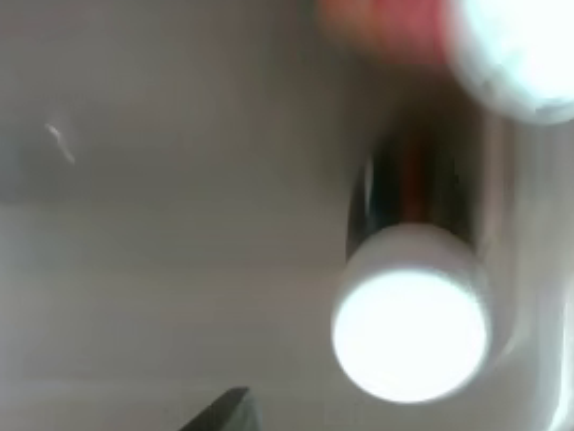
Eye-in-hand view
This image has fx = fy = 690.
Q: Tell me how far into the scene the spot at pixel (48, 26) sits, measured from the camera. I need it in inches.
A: 9.6 in
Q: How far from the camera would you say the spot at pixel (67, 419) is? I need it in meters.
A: 0.290 m
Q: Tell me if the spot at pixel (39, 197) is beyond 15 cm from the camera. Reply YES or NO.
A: YES
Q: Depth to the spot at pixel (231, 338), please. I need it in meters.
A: 0.265 m
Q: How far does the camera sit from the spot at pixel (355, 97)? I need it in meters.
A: 0.228 m
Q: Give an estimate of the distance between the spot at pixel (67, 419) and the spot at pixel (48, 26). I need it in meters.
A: 0.147 m
